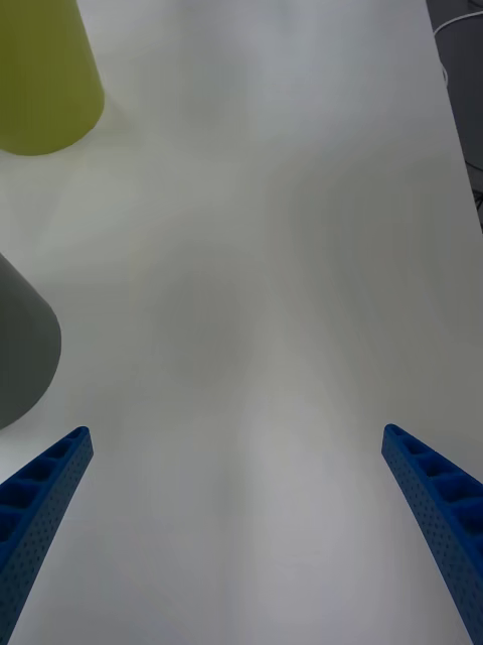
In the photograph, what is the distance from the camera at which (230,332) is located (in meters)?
0.39

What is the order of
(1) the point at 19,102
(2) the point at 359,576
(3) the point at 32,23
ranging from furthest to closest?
(1) the point at 19,102, (3) the point at 32,23, (2) the point at 359,576

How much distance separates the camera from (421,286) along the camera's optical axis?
1.320 ft

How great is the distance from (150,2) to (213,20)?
0.345 feet

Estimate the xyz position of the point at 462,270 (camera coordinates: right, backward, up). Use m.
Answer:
(0.230, -0.406, 0.056)

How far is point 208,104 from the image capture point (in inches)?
19.79

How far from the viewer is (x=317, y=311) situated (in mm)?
398

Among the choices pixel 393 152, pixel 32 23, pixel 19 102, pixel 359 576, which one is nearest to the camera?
pixel 359 576

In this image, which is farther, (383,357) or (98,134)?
(98,134)

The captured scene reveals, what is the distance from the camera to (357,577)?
0.32 metres

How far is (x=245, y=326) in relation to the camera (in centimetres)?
39.5

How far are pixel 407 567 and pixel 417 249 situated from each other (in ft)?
0.98

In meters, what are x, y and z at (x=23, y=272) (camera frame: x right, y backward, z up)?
(-0.236, -0.429, 0.057)

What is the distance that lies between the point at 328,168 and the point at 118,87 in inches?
11.92

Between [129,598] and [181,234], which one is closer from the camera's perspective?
[129,598]

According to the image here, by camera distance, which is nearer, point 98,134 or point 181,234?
point 181,234

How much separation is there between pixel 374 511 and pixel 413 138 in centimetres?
41.5

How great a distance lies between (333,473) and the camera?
344mm

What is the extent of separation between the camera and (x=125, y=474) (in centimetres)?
35.2

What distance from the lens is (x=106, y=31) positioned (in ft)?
1.83

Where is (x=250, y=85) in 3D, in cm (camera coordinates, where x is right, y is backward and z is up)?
(1.3, -51.2, 31.2)

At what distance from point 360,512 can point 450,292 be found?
9.08 inches

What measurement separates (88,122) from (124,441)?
1.278 feet
